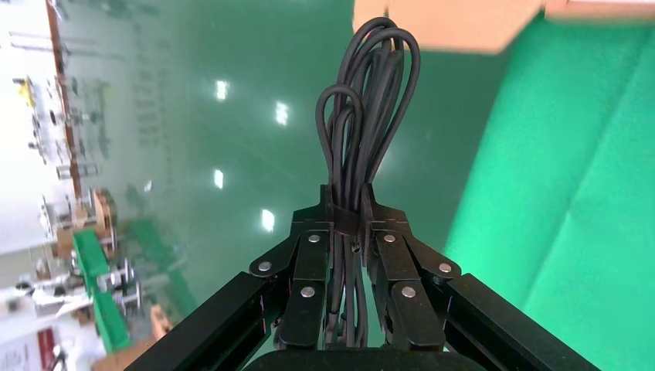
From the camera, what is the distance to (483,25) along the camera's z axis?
0.35 metres

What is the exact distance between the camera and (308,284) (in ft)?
0.32

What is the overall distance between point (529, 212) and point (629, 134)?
0.349ft

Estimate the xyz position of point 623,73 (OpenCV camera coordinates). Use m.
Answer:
(0.249, -0.098, 0.281)

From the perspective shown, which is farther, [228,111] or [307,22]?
[228,111]

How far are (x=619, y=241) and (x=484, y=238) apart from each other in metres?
0.12

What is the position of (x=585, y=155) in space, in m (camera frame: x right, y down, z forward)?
(0.238, -0.031, 0.308)

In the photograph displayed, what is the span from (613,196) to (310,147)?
1.325 feet

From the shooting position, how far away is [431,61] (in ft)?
1.30

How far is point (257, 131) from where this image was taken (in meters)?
0.68

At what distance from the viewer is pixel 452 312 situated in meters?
0.10

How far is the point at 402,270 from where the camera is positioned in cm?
10.2

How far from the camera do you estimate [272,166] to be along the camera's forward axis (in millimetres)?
661

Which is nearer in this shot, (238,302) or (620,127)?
(238,302)

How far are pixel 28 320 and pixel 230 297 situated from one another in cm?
436.0

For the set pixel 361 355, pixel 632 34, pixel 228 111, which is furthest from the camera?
pixel 228 111

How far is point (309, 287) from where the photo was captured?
96 millimetres
